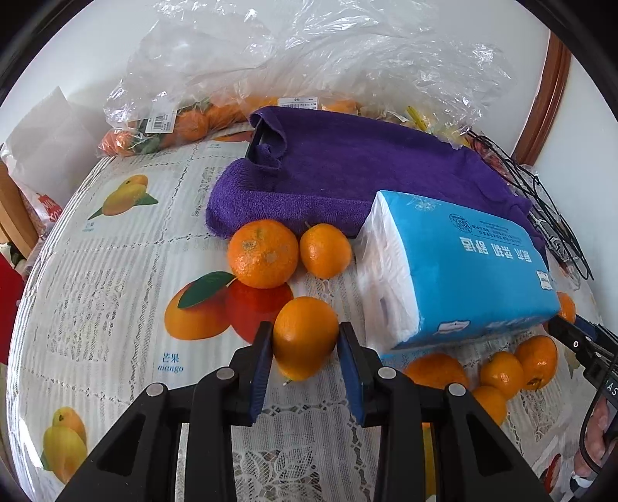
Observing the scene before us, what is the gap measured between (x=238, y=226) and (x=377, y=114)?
0.932ft

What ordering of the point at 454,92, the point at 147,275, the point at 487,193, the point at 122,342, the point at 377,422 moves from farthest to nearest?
the point at 487,193, the point at 454,92, the point at 147,275, the point at 122,342, the point at 377,422

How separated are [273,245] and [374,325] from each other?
0.071 metres

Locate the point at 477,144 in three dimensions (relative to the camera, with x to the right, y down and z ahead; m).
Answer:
(0.318, -0.229, 0.306)

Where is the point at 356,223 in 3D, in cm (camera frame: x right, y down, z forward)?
(3.5, -3.1, 15.5)

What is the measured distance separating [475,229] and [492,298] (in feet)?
0.151

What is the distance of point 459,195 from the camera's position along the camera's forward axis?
244mm

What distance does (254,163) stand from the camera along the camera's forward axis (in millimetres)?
178

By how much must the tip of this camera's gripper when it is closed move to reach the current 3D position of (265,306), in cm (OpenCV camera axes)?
(-2.4, -1.2, 1.0)

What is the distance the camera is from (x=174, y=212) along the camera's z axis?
0.585 feet

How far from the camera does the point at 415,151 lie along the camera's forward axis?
0.959 ft

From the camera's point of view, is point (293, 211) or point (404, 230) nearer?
point (404, 230)

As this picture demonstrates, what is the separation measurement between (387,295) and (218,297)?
0.098 m

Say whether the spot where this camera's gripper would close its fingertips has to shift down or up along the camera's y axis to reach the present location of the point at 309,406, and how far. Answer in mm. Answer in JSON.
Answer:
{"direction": "down", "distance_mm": 37}

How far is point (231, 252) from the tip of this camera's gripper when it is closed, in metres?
0.061

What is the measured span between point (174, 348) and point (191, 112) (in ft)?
0.915

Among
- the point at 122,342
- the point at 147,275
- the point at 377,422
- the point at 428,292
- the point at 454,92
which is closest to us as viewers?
the point at 377,422

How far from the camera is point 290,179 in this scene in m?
0.211

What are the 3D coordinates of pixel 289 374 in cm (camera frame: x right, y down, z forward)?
(-0.8, 5.2, 10.9)

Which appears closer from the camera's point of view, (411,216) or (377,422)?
(377,422)

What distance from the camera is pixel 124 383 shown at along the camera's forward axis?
97mm

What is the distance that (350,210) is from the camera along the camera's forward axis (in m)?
0.148

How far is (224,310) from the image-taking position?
13.6 centimetres

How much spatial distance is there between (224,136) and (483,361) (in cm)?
36.8

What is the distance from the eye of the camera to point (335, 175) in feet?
0.740

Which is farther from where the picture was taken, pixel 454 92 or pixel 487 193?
pixel 487 193

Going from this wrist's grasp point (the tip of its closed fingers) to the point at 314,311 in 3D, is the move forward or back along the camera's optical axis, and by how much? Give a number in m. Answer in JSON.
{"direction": "back", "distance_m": 0.021}
